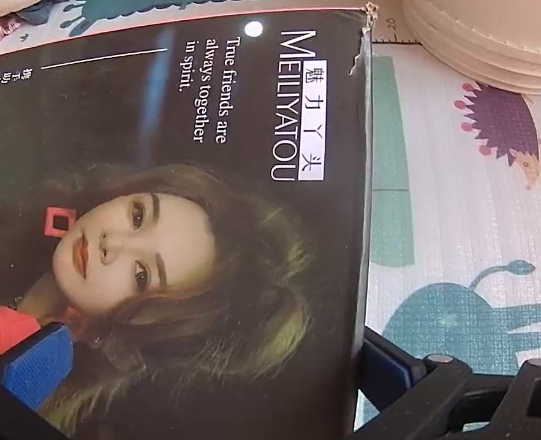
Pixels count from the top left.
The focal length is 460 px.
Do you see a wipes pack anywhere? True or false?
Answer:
False.
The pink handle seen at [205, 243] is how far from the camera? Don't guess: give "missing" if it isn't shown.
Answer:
missing
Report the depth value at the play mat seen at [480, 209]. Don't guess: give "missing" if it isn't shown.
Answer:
464 mm.
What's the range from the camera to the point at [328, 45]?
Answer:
140 mm.
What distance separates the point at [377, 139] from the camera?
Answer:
525 mm.
